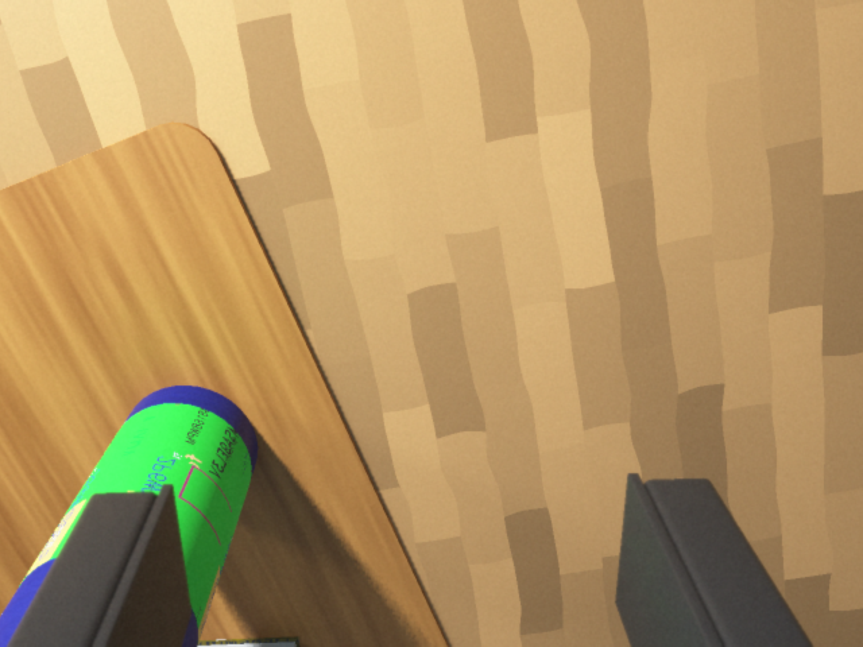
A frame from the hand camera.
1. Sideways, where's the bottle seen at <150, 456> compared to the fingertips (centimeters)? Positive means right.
-8.0
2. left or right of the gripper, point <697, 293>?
right
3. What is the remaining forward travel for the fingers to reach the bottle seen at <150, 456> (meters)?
0.153
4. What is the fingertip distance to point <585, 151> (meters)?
0.214
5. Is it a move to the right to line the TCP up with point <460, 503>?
Yes
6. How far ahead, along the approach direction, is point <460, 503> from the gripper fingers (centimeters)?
20.4
